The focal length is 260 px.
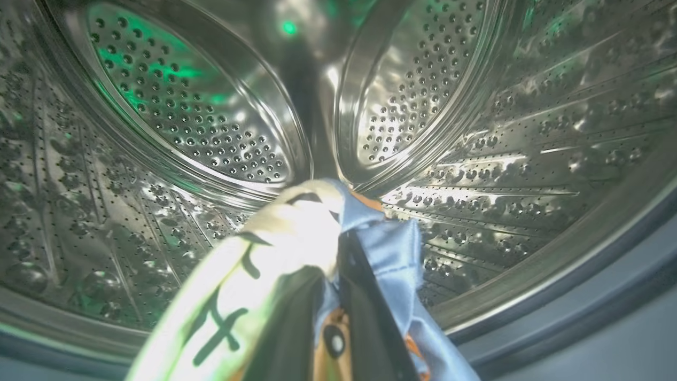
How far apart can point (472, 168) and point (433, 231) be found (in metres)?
0.097

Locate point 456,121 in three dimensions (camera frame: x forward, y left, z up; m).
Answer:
(0.377, -0.169, 0.100)

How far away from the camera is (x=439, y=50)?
13.21 inches

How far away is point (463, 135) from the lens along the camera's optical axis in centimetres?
36.6

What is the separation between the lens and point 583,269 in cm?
13.4

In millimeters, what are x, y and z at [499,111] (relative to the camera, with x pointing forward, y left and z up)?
(324, -200, 98)

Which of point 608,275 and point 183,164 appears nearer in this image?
point 608,275

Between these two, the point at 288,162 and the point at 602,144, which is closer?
the point at 602,144

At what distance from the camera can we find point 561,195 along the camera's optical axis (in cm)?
23.7

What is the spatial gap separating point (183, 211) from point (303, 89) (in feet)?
0.717

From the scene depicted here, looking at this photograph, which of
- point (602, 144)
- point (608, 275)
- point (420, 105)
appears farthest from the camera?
point (420, 105)

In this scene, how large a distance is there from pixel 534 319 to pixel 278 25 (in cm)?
32.8

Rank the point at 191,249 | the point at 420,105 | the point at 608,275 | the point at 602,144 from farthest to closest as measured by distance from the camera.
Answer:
the point at 420,105 > the point at 191,249 > the point at 602,144 > the point at 608,275

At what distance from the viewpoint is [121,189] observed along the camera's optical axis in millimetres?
281

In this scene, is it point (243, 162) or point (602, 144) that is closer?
point (602, 144)

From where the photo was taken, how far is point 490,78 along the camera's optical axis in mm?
340

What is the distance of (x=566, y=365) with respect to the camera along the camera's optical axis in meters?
0.119

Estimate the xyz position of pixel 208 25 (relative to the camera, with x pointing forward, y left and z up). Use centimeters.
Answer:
(26.8, 13.4, 17.0)

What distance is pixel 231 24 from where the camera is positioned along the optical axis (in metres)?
0.268

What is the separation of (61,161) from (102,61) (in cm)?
12.9

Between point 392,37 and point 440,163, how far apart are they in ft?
0.586

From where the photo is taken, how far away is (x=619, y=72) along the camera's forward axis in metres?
0.212

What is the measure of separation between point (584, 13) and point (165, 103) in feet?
1.515
